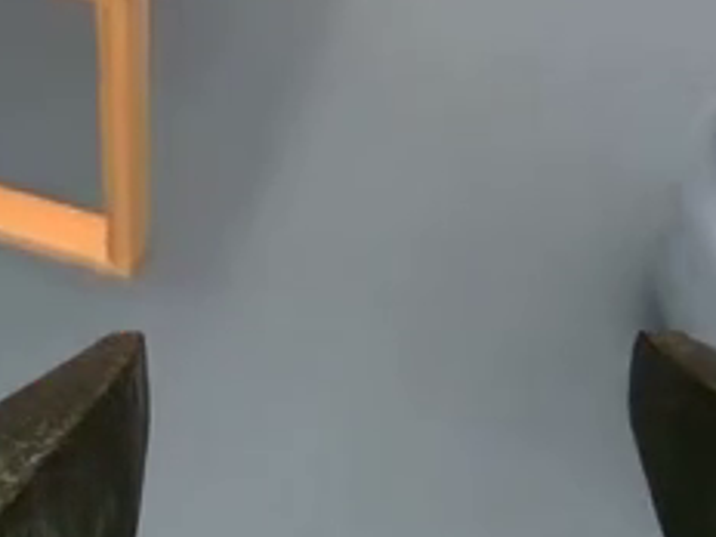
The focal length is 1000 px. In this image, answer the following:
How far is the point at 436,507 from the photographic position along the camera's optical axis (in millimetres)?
362

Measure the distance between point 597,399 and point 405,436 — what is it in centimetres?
7.9

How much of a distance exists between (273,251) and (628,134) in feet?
0.616

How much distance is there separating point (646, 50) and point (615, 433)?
22.1 centimetres

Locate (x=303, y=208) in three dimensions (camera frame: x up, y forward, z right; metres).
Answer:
(0.026, 0.421, -0.024)

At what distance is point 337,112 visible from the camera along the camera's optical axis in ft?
1.494

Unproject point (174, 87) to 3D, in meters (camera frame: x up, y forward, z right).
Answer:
(0.082, 0.446, -0.084)

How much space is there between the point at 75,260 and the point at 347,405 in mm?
118

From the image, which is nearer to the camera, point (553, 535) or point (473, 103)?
point (553, 535)

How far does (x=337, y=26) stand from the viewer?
488mm

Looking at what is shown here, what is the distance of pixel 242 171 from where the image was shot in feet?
1.401

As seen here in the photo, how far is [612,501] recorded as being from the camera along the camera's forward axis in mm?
375

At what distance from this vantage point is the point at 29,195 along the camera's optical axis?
1.278 ft

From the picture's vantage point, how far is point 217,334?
380 millimetres

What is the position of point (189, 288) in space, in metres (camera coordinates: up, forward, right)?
(-0.007, 0.389, -0.066)

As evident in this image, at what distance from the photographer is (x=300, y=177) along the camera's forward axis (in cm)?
43.1

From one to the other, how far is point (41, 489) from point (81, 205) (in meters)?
0.342

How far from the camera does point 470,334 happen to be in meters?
0.401

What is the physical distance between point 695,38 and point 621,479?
26.2 cm
